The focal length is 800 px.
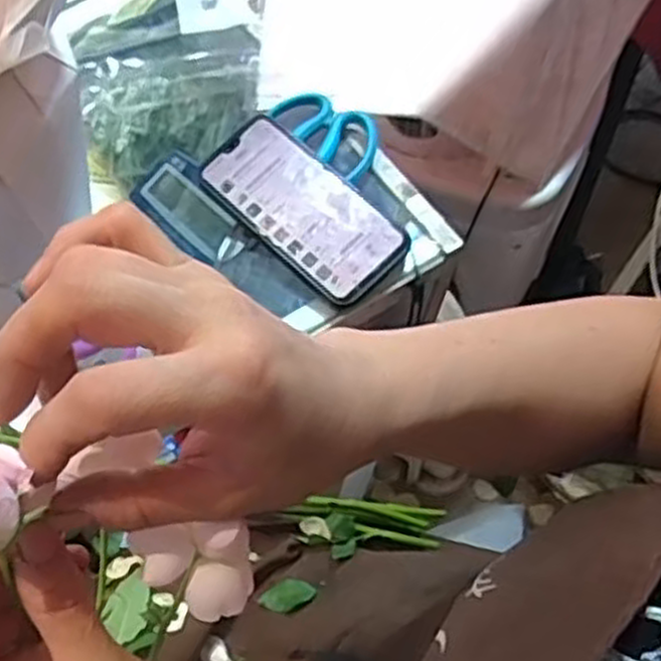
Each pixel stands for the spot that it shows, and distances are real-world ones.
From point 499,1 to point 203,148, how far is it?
12.72 inches

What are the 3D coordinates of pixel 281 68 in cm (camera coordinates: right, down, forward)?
(-6.9, -29.8, 101.7)

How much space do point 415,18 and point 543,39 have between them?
0.467ft

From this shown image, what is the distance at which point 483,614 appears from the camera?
12.49 inches

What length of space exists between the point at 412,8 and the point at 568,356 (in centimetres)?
66.0

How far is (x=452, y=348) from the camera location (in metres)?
0.320

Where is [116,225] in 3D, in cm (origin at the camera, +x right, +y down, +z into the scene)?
(-6.6, -3.1, 24.4)

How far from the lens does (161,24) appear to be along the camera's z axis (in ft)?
2.461

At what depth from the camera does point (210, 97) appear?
29.75 inches

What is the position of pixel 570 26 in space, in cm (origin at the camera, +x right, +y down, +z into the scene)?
(21.0, -27.1, 87.1)

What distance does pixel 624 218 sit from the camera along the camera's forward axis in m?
1.989

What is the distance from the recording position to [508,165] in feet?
2.970

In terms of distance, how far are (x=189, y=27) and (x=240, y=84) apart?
0.080 metres

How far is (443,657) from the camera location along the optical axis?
0.312 meters

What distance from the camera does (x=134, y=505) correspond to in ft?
0.725

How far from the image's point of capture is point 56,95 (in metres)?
0.518
